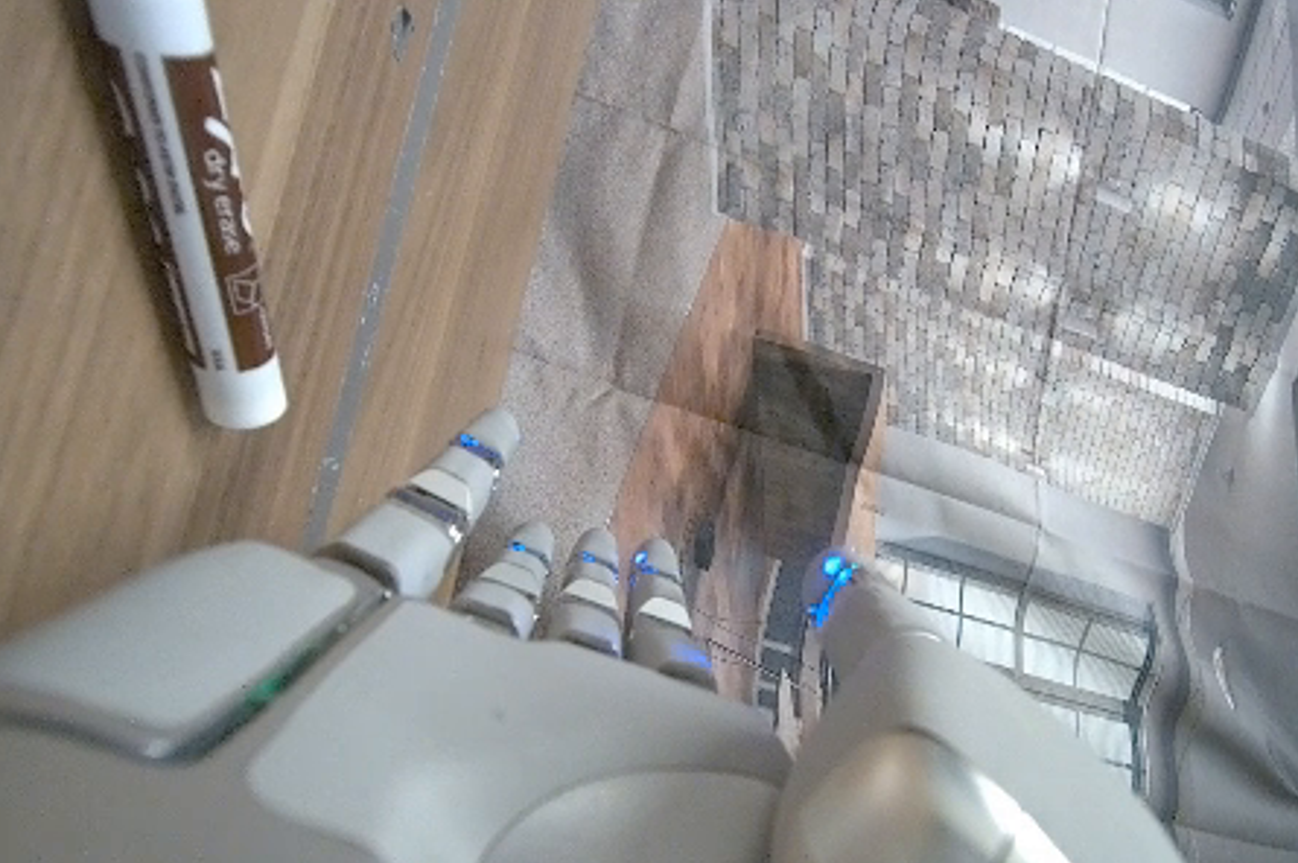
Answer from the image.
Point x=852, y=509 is 310 millimetres above the tabletop.
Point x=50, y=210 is 0 millimetres above the tabletop.
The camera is 111 millimetres above the tabletop.
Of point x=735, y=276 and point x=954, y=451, point x=735, y=276 is lower.
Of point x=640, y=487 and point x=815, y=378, point x=815, y=378 is higher.
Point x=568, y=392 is 47 millimetres above the tabletop.
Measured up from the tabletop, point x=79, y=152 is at 0 millimetres.
